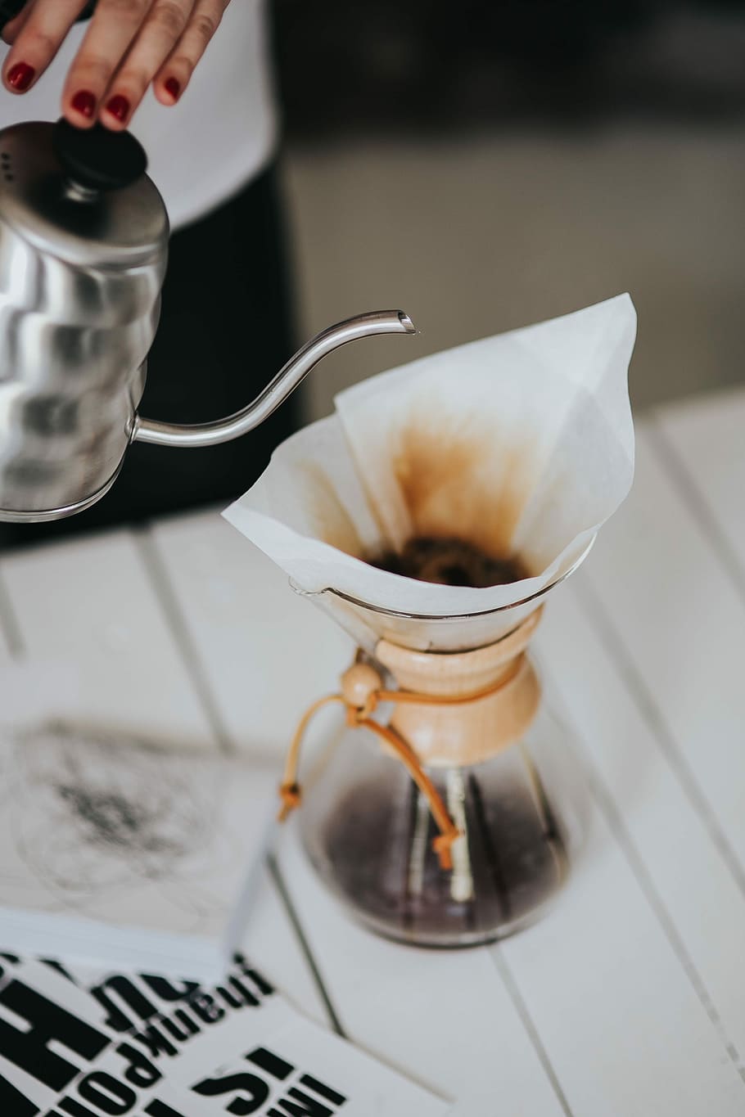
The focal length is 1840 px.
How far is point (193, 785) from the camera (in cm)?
93.6
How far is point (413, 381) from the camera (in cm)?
85.4
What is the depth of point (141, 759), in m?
0.95
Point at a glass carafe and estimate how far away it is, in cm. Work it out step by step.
Position in the image: (462, 768)
Edge pixels: (444, 618), (448, 943)
Apparent size = √((448 - 444)² + (943 - 618)²) = 325 px
Physical size ≈ 15.2 cm
Distance = focal length · physical size / apparent size = 1840 · 15.2 / 325 = 86.1 cm
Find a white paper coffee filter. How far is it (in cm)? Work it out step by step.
Position in the image: (459, 466)
Edge pixels: (261, 550), (627, 389)
Apparent size = √((627 - 261)² + (550 - 389)²) = 400 px
Physical size ≈ 18.4 cm
Distance = focal length · physical size / apparent size = 1840 · 18.4 / 400 = 84.6 cm
